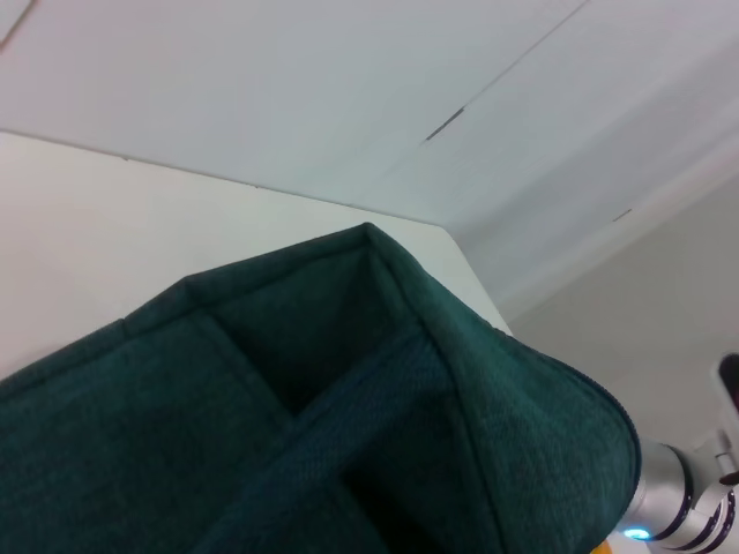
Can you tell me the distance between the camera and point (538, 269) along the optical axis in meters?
1.175

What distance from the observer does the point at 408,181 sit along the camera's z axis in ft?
2.176

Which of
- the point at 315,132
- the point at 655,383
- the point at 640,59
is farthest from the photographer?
the point at 655,383

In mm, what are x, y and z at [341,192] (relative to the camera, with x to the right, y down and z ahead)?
(-18, -78, 624)

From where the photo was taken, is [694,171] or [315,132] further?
[694,171]

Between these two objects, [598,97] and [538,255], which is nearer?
[598,97]

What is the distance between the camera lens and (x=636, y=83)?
693 mm

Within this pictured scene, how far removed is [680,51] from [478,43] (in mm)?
279

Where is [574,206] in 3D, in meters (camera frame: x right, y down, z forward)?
(0.290, -0.100, 0.962)

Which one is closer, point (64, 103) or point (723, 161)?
point (64, 103)

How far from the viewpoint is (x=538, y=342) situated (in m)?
1.413

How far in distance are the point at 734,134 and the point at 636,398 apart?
54.7 centimetres

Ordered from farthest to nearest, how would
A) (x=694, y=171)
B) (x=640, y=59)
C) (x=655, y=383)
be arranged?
(x=655, y=383)
(x=694, y=171)
(x=640, y=59)

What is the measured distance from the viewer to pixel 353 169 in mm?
594

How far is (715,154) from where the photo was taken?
105.6cm

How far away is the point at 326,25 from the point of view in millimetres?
417

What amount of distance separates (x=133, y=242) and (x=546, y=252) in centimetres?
81.8

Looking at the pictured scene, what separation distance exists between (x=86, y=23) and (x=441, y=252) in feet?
1.724

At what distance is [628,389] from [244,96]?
1.121m

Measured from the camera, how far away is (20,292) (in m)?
0.323

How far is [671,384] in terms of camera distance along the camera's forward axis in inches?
51.98

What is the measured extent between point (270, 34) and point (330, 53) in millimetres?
50

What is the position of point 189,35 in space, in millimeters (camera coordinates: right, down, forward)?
(-92, -131, 378)
